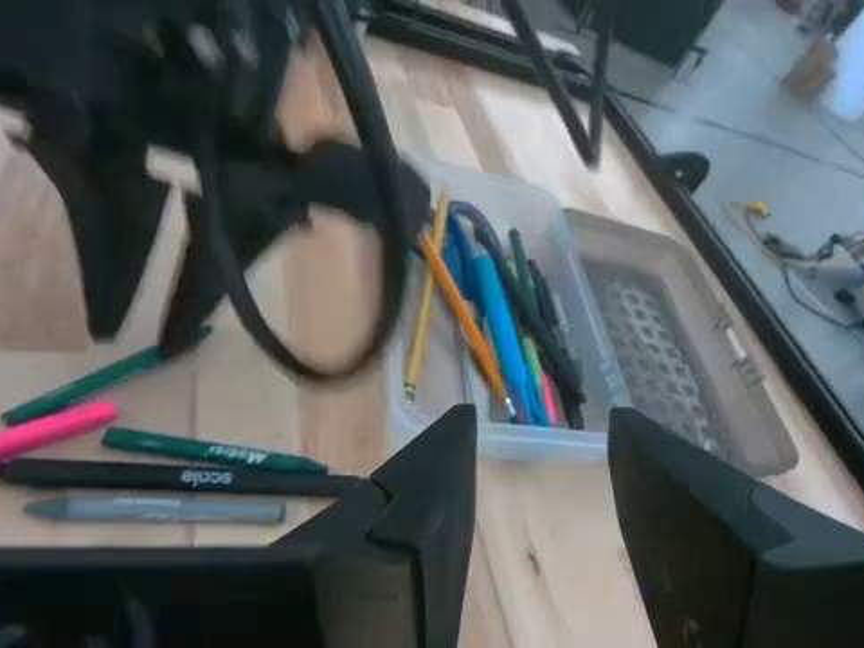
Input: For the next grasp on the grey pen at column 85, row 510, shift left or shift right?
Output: left
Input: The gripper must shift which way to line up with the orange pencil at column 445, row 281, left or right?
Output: left
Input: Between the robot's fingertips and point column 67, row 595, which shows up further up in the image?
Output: the robot's fingertips
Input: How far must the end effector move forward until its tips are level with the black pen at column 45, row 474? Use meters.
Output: 0.082 m
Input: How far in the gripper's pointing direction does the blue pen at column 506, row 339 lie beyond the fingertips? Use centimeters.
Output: 21.3 cm
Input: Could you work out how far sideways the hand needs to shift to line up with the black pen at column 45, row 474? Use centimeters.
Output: 17.3 cm to the left
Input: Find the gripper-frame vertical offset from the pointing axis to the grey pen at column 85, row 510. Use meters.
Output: 0.080 m down
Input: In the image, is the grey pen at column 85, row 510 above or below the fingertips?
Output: below
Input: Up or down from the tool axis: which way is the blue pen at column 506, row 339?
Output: down
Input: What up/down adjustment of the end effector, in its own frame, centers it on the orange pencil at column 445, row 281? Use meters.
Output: 0.041 m down
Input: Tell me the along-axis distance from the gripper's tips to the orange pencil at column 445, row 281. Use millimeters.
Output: 238 mm
